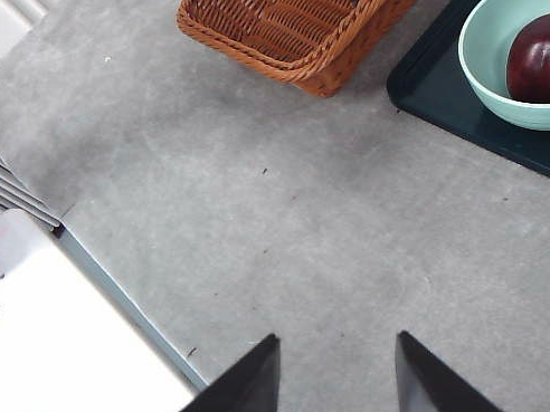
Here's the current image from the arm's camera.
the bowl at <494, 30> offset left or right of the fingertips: right 11 cm
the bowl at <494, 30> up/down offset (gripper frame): up 7 cm
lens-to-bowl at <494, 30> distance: 36 cm
